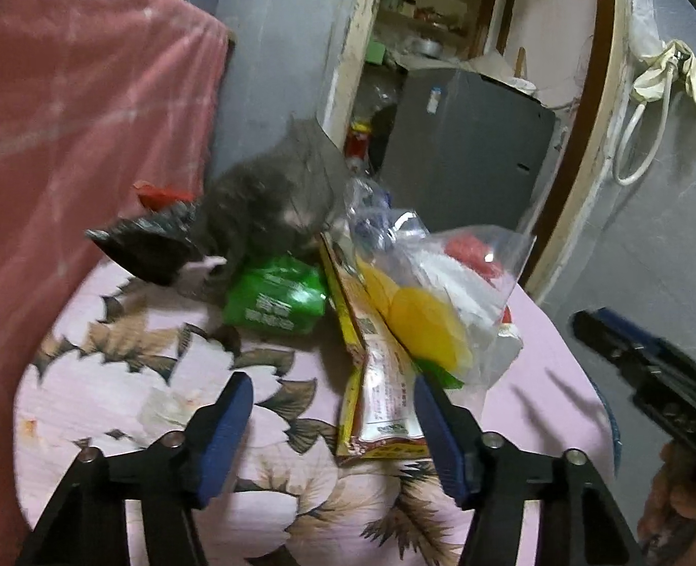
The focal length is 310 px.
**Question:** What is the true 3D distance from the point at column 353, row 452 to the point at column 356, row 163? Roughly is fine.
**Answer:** 1481 mm

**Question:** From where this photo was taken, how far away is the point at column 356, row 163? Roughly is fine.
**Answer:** 1442 mm

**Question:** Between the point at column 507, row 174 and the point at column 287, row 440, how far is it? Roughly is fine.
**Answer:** 1168 mm

